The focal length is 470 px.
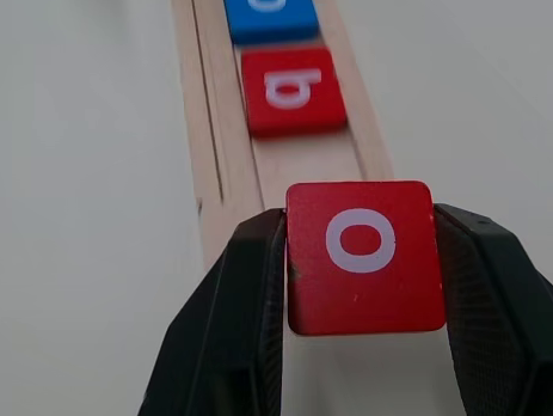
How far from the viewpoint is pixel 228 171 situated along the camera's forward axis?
0.15 m

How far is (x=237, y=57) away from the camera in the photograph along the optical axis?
16.5 cm

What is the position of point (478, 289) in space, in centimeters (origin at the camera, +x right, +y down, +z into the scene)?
(3.2, 1.3, 7.3)

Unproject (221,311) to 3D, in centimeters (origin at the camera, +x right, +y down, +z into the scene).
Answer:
(-0.8, 1.4, 6.8)

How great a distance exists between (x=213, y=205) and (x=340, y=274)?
0.209ft

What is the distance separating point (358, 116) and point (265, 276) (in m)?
0.10

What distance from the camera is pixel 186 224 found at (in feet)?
0.49

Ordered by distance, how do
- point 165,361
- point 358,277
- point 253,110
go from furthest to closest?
point 253,110 → point 358,277 → point 165,361

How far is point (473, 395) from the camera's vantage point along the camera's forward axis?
0.253 feet

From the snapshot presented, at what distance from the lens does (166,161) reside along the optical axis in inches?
6.12

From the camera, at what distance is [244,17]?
0.16m

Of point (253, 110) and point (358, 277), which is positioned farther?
point (253, 110)

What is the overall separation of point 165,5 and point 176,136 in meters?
0.06

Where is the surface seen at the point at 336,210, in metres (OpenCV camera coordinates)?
(0.012, 0.001, 0.097)

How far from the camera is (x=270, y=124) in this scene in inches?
5.89

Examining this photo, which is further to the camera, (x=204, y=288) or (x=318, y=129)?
(x=318, y=129)

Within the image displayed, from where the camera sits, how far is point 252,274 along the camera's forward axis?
73mm

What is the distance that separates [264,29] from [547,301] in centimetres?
13.1

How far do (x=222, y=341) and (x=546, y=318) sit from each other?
0.04m

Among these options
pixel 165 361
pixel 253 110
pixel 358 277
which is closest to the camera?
pixel 165 361

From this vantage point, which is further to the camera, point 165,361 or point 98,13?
point 98,13

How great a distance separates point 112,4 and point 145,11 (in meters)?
0.01

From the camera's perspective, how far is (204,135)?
15.4 centimetres
